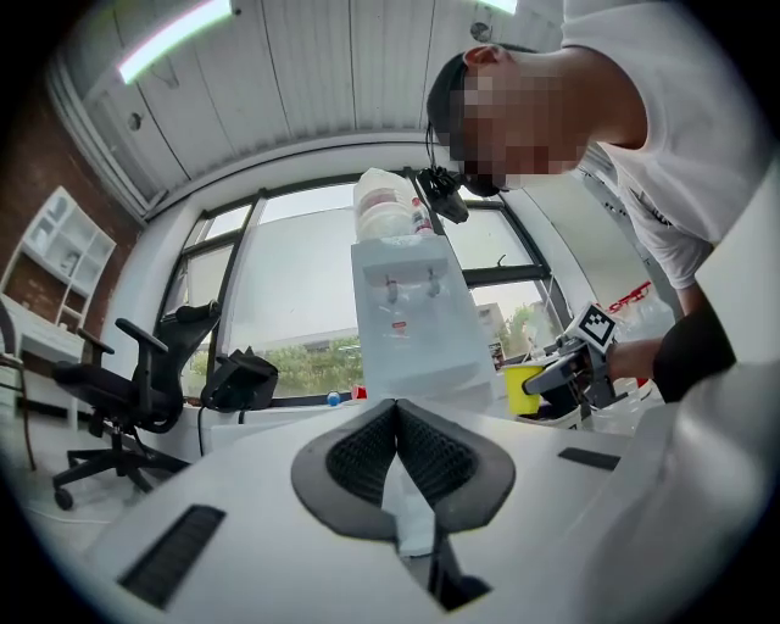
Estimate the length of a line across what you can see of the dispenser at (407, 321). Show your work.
Real span ≈ 29.3 cm
Edge pixels: (359, 326), (477, 315)
Apparent span = √((477 - 359)² + (326 - 315)²) = 119 px
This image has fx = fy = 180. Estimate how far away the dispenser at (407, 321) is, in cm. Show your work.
Depth = focal length × real span / apparent span = 180 × 29.3 / 119 = 44.3 cm
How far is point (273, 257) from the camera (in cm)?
131.7
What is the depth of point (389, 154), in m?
1.604
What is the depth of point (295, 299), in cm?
117.5
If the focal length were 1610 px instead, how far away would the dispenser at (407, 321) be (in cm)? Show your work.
Depth = focal length × real span / apparent span = 1610 × 29.3 / 119 = 396.4 cm
